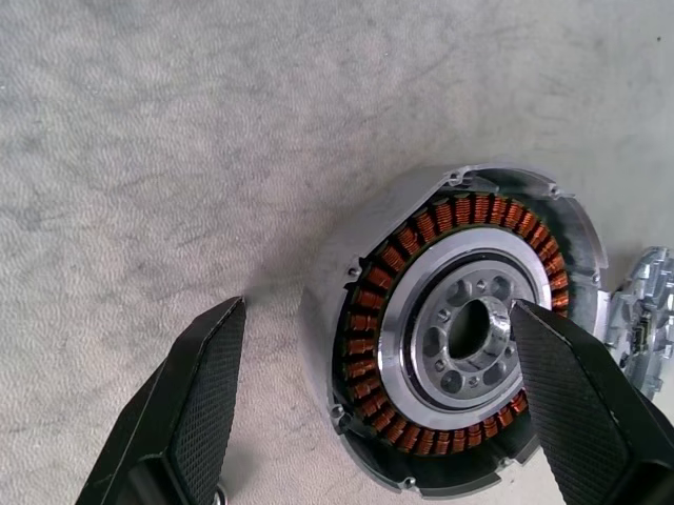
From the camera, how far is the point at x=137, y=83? 8.8 cm.
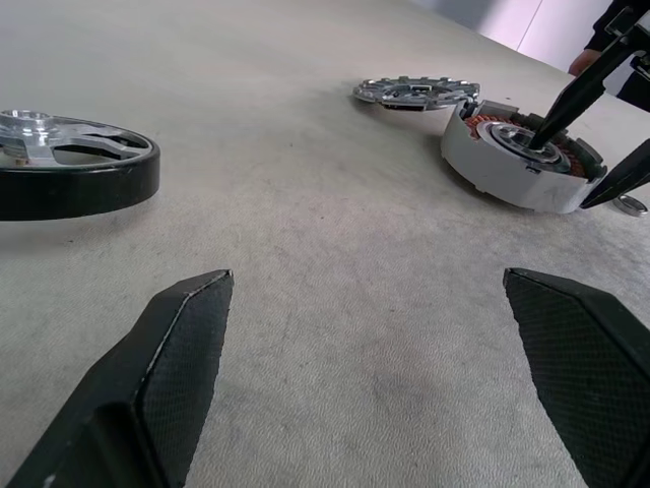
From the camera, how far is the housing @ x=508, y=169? 19.8 cm.
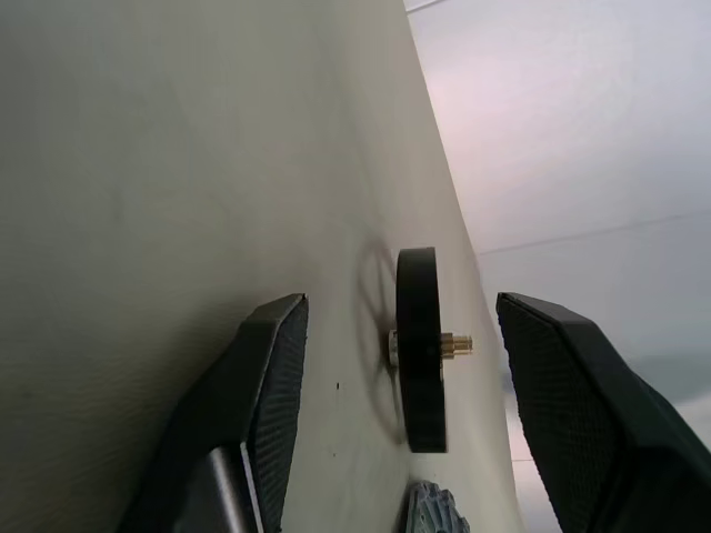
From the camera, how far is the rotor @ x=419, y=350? 15.3 cm.
